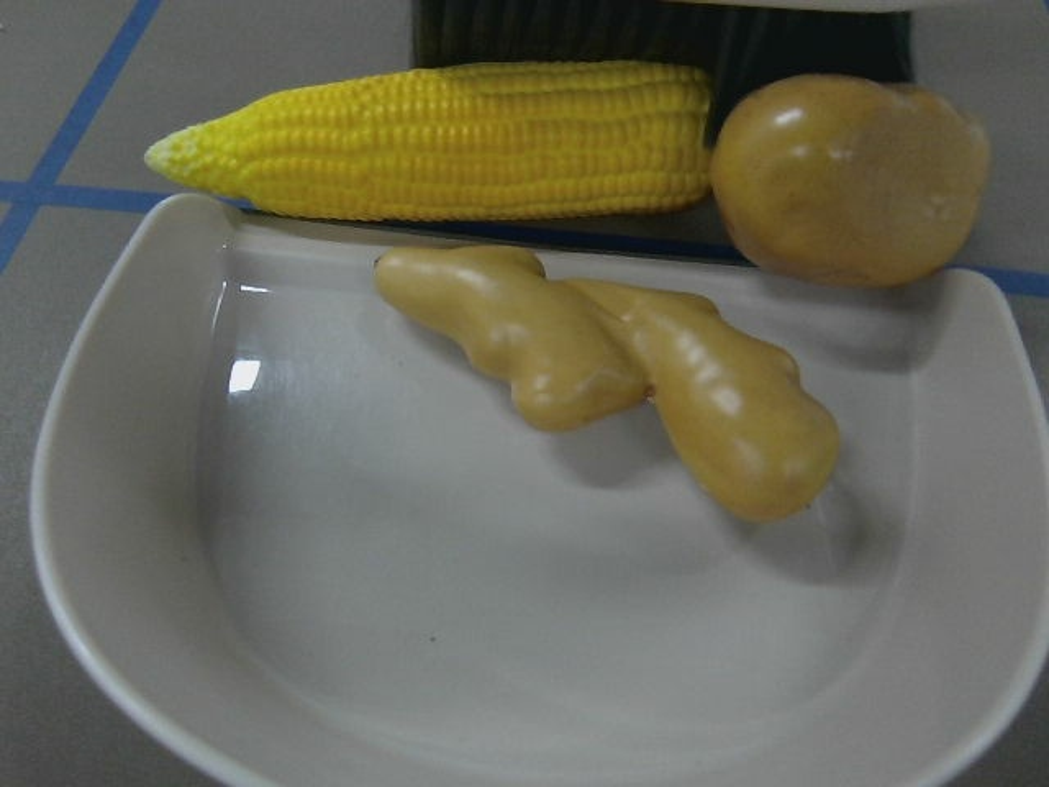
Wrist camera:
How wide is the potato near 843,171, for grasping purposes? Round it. Width-wise, the potato near 843,171 comes in at 7 centimetres.
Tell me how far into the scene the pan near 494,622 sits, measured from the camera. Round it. From where the picture was taken, the pan near 494,622 is about 19 centimetres away.
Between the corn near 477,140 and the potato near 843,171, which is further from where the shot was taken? Given the potato near 843,171 and the corn near 477,140, the farther one from the lens is the corn.
